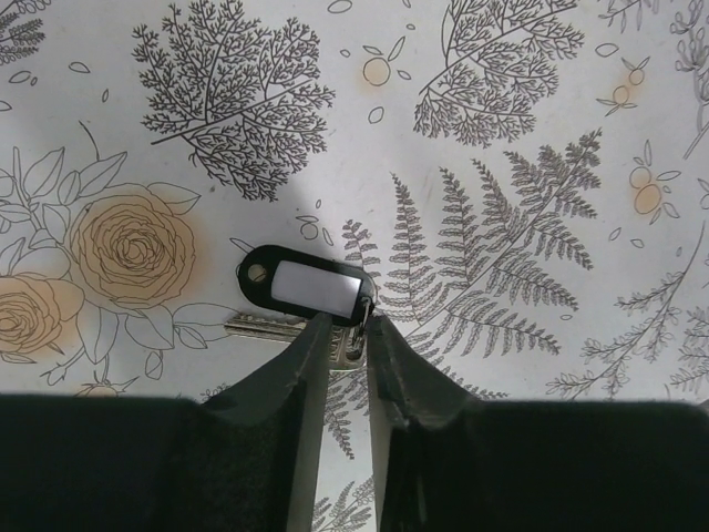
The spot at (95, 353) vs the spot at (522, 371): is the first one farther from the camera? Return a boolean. False
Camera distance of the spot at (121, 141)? Roughly 13 centimetres from the viewpoint.
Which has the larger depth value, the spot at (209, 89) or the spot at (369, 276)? The spot at (369, 276) is the more distant one.
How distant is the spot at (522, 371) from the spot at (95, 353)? About 16 centimetres, straight-line.
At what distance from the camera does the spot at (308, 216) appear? Estimated at 15 centimetres.
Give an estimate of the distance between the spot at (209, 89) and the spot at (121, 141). It's about 3 centimetres.
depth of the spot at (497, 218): Close to 16 centimetres.
